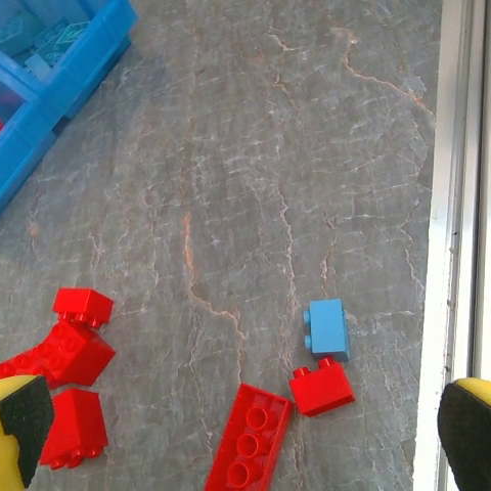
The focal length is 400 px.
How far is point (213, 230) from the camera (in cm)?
33.2
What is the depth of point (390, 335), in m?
0.256
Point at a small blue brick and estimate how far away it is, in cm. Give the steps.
Location: (325, 340)
Edges: (323, 299), (328, 355)
Apparent span = sqrt((328 - 323)^2 + (355 - 299)^2) = 56 px
Real span ≈ 3.3 cm
Depth = focal length * real span / apparent span = 400 * 3.3 / 56 = 23.6 cm
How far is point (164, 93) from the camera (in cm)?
42.8
